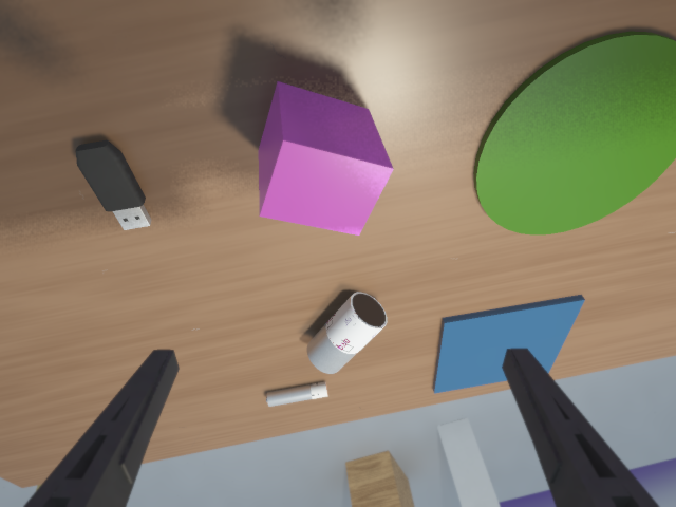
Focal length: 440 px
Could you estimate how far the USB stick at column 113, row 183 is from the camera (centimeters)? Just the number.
17.9
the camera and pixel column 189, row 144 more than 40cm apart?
no
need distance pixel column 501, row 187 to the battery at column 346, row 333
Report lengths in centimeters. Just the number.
11.3
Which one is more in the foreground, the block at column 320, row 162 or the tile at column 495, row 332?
block
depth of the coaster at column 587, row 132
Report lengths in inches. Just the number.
7.8
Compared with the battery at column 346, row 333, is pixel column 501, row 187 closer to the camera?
yes
